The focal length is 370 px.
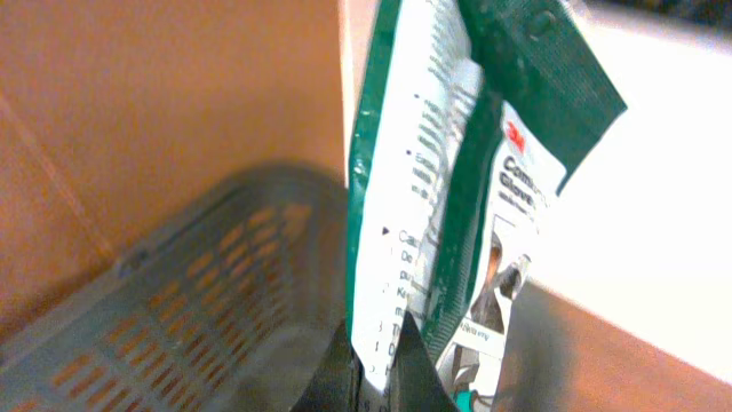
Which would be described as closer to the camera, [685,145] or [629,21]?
[629,21]

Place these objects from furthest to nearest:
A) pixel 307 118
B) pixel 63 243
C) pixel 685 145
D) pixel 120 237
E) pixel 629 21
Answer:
1. pixel 307 118
2. pixel 685 145
3. pixel 629 21
4. pixel 120 237
5. pixel 63 243

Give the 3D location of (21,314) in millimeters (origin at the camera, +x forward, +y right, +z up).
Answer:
(296, -278, -86)

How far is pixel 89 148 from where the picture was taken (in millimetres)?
301

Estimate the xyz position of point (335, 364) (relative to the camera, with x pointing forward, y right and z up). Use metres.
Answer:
(0.069, -0.006, -0.029)

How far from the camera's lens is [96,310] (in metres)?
0.255

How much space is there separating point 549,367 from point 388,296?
0.562 meters

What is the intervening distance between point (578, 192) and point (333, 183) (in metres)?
0.361

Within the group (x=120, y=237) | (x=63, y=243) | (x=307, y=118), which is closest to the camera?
(x=63, y=243)

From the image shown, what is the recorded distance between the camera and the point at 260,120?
1.523ft

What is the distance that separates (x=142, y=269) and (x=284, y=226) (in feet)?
0.445

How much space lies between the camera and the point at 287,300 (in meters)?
0.459

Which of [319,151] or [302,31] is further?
[319,151]

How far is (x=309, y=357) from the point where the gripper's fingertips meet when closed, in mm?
413

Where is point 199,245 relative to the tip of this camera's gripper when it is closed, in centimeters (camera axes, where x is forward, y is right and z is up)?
(21.7, -14.1, 0.1)

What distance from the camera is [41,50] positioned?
25.4 cm

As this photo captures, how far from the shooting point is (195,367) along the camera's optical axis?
371 millimetres

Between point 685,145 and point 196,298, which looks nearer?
point 196,298

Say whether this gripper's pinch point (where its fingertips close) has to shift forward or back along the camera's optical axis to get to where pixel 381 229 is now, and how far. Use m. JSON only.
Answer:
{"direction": "back", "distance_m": 0.022}

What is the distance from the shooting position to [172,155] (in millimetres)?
370

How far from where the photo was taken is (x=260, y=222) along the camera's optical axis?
0.360 meters

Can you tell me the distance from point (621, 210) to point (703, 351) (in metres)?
0.268

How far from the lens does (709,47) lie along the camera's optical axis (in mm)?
354

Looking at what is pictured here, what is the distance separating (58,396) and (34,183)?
155 millimetres

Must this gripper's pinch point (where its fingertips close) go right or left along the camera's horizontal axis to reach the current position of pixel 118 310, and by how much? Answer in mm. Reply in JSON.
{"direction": "left", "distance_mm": 182}

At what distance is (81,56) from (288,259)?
0.831 feet

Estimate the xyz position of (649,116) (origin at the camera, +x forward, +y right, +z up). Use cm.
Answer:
(40.9, 31.4, 10.1)
